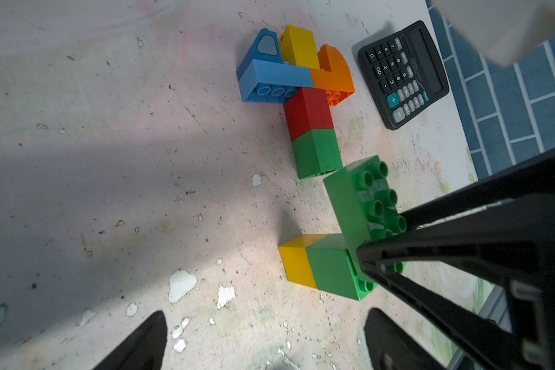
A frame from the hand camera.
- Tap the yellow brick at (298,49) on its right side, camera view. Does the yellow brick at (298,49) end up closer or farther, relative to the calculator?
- farther
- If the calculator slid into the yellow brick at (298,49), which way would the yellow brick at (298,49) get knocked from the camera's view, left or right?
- left
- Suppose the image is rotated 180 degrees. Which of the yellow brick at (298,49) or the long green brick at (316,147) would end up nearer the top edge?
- the long green brick
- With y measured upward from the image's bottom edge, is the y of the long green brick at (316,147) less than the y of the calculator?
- yes
